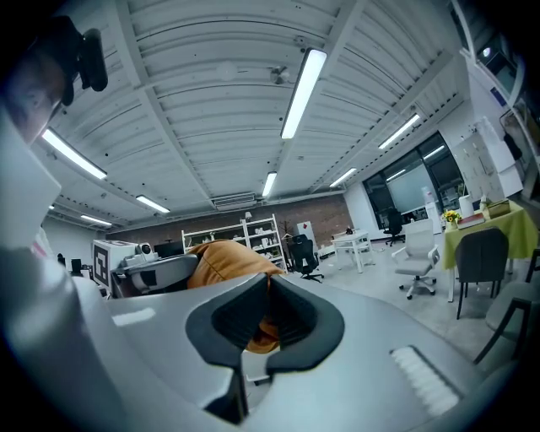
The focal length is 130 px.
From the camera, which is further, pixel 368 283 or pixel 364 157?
pixel 364 157

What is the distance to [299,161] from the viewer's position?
3.046 metres

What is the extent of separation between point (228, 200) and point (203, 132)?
7.887 feet

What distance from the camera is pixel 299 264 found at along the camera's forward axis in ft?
8.340

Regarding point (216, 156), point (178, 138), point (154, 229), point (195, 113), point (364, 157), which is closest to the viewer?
point (195, 113)

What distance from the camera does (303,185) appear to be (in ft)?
15.062

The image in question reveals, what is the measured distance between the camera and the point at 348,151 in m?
2.931

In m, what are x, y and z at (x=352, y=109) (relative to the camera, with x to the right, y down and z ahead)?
(1.426, -1.751, 1.642)

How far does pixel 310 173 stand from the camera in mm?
3801

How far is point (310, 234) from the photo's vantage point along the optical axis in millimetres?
4163

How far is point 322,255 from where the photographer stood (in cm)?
444.7

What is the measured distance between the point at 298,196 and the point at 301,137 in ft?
8.972

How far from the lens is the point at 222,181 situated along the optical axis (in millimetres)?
3128

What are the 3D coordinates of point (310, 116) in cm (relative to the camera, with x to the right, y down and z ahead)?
(66.3, -153.7, 176.1)

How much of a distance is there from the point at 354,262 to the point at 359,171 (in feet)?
11.103

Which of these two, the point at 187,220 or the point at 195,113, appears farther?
the point at 187,220

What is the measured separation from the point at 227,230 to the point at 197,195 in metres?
1.449
